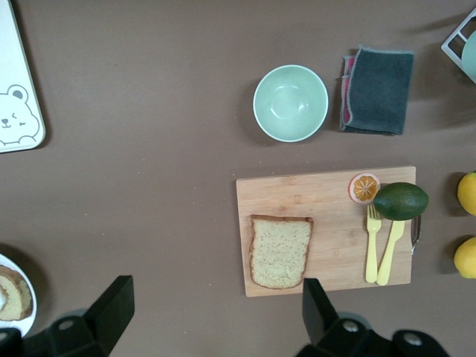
<question>pos of the bread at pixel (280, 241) relative to cam, x right, y down, z forward, in cm</question>
<answer>(7.4, 11.3, 53.1)</answer>
